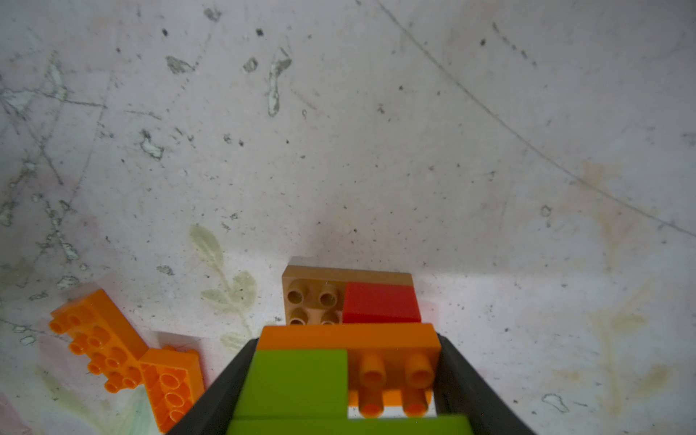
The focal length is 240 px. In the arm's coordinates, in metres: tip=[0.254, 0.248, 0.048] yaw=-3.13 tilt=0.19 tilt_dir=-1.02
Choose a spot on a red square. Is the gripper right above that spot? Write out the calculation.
Red square: pixel (380, 303)
Going straight down, the gripper lands at: (346, 351)
Offset right in the picture ≈ 0.013 m
Offset up in the picture ≈ 0.011 m
Picture right, in the arm's axes = (cos(yaw), sin(yaw)) = (cos(-3.13), sin(-3.13)) = (-1.000, -0.012)
Picture up, in the arm's axes = (-sin(yaw), cos(yaw)) = (0.012, -1.000)
Move = offset right · picture right + offset up · picture up = 0.013 · (-1.000, -0.012) + 0.011 · (0.012, -1.000) = (-0.013, -0.011) m
Target = tip + move = (0.254, 0.248) + (-0.013, -0.011) = (0.241, 0.237) m
Distance to move = √((-0.013)² + (-0.011)²) = 0.017 m
Lined up (within 0.02 m)? 0.017 < 0.02, so yes
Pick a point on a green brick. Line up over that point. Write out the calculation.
Green brick: pixel (297, 380)
Going straight down, the gripper lands at: (346, 351)
Offset right in the picture ≈ -0.013 m
Offset up in the picture ≈ 0.009 m, after correcting for the viewing angle (in raw pixels, the point is below the landing spot)
Picture right, in the arm's axes = (cos(yaw), sin(yaw)) = (cos(-3.13), sin(-3.13)) = (-1.000, -0.012)
Picture up, in the arm's axes = (-sin(yaw), cos(yaw)) = (0.012, -1.000)
Move = offset right · picture right + offset up · picture up = -0.013 · (-1.000, -0.012) + 0.009 · (0.012, -1.000) = (0.013, -0.009) m
Target = tip + move = (0.254, 0.248) + (0.013, -0.009) = (0.267, 0.239) m
Distance to move = √(0.013² + (-0.009)²) = 0.016 m
Lined up already (within 0.02 m)? 0.016 < 0.02, so yes
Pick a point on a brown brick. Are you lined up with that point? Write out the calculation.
Brown brick: pixel (309, 297)
Going straight down, the gripper lands at: (346, 351)
Offset right in the picture ≈ -0.021 m
Offset up in the picture ≈ 0.004 m
Picture right, in the arm's axes = (cos(yaw), sin(yaw)) = (cos(-3.13), sin(-3.13)) = (-1.000, -0.012)
Picture up, in the arm's axes = (-sin(yaw), cos(yaw)) = (0.012, -1.000)
Move = offset right · picture right + offset up · picture up = -0.021 · (-1.000, -0.012) + 0.004 · (0.012, -1.000) = (0.021, -0.004) m
Target = tip + move = (0.254, 0.248) + (0.021, -0.004) = (0.275, 0.244) m
Distance to move = √(0.021² + (-0.004)²) = 0.021 m
Lined up (within 0.02 m)? 0.021 ≥ 0.02, so no
